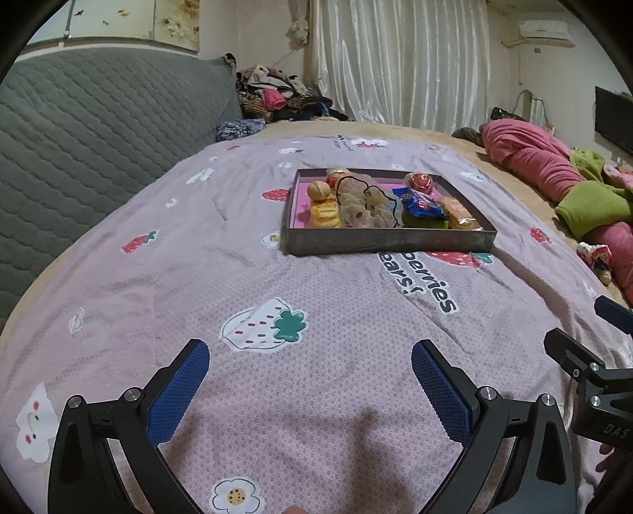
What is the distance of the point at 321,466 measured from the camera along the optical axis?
0.113m

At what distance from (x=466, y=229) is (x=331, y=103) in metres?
2.190

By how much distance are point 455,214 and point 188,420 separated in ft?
1.338

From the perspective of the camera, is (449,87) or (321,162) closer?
(321,162)

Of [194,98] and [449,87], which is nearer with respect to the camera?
[194,98]

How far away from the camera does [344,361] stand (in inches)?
7.07

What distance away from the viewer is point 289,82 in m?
1.582

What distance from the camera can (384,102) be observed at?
205.2 cm

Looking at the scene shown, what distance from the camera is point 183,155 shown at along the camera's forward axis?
80.3 centimetres

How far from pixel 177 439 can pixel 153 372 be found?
0.220 ft

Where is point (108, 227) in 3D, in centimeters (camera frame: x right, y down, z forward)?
(-40.2, -8.6, 35.2)

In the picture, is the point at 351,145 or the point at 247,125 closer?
the point at 351,145

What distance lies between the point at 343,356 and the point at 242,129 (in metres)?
1.261

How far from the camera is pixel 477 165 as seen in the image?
70.1cm

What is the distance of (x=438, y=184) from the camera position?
45.3cm

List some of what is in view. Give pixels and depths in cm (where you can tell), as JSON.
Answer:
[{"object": "red round sweet", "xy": [420, 183], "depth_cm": 37.9}, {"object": "pink strawberry-print bedspread", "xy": [277, 285], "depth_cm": 25.0}, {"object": "shallow grey box", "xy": [388, 240], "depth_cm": 29.4}, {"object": "grey quilted headboard", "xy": [91, 138]}, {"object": "blue packet", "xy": [421, 204], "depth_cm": 30.6}]

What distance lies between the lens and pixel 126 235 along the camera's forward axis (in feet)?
1.060

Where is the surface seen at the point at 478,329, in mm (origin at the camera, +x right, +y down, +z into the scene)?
(155, 55, 186)
